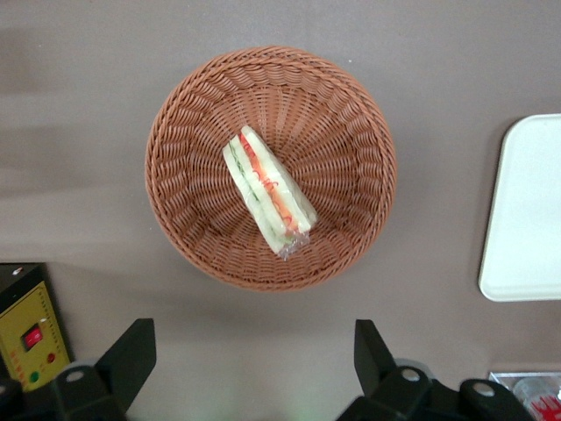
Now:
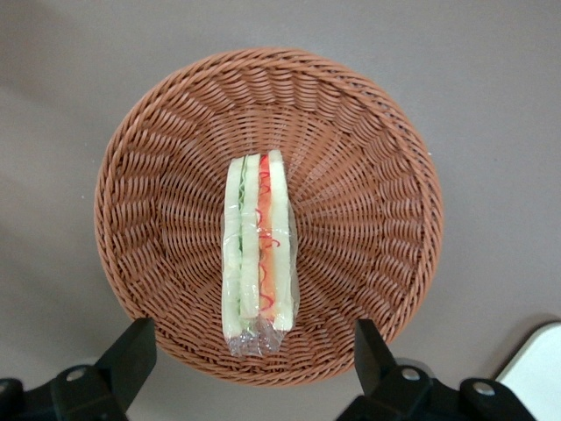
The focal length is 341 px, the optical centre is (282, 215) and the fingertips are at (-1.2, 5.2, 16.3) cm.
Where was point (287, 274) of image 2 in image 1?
[291, 197]
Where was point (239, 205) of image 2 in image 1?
[242, 174]
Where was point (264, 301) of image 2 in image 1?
[286, 220]
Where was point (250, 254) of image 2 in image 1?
[263, 199]
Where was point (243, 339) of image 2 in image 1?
[287, 250]
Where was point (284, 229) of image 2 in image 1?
[275, 172]
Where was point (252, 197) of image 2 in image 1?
[247, 165]
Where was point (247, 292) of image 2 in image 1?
[273, 221]
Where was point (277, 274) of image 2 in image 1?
[285, 201]
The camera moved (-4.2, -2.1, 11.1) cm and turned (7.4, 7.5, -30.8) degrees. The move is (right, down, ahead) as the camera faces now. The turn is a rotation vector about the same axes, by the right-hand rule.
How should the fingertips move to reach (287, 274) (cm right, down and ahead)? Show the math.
Match in image 1: (291, 197)
Lens distortion: small
With the camera's turn undone = (291, 197) rotated by (-7.4, -7.5, 30.8) degrees = (245, 234)
Shift in x = 245 - 287 = -42 px
Pixels from centre = 245 - 282 = -37 px
Depth = (focal length × move right - pixels from centre × move ahead) / shift = (341 × (-4.2) - (-37) × 11.1) / (-42) = (-1432.2 - (-410.7)) / (-42) = -1021.5 / (-42) = 24.3 cm
Right of the camera = (x - centre x) × depth / focal length = (287 - 282) × 24.3 / 341 = 0.4 cm
Down from the camera = (y - centre y) × depth / focal length = (274 - 215) × 24.3 / 341 = 4.2 cm
From the fingertips = (right, down, depth) - fingertips = (0.4, 4.2, 24.3) - (-1.2, 5.2, 16.3) = (1.6, -1.0, 8.0) cm
Between the fingers? no
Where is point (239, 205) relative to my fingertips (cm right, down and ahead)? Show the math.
Match in image 1: (242, 174)
Lens distortion: small
With the camera's turn undone = (242, 174) rotated by (-7.4, -7.5, 30.8) degrees = (214, 189)
Shift in x = 214 - 239 = -25 px
Pixels from centre = 214 - 282 = -68 px
Depth = (focal length × move right - pixels from centre × move ahead) / shift = (341 × (-4.2) - (-68) × 11.1) / (-25) = (-1432.2 - (-754.8)) / (-25) = -677.4 / (-25) = 27.1 cm
Right of the camera = (x - centre x) × depth / focal length = (239 - 282) × 27.1 / 341 = -3.4 cm
Down from the camera = (y - centre y) × depth / focal length = (205 - 215) × 27.1 / 341 = -0.8 cm
From the fingertips = (right, down, depth) - fingertips = (-3.4, -0.8, 27.1) - (-1.2, 5.2, 16.3) = (-2.2, -6.0, 10.8) cm
Between the fingers? no
